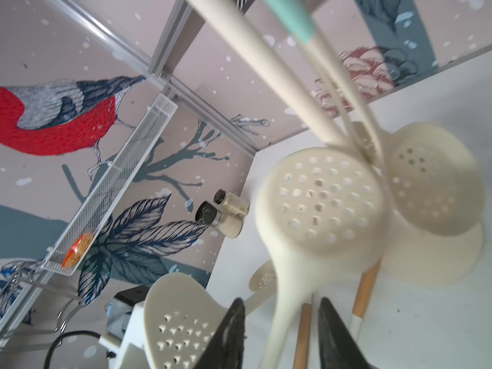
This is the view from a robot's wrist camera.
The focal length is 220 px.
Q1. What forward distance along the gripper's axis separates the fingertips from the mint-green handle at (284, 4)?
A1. About 8.5 cm

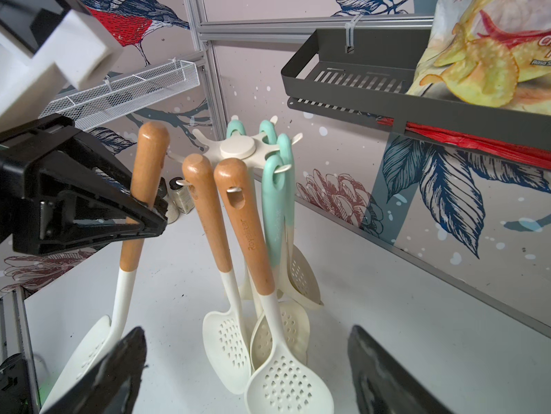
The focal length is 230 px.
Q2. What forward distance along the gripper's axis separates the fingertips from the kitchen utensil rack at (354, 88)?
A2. About 28.0 cm

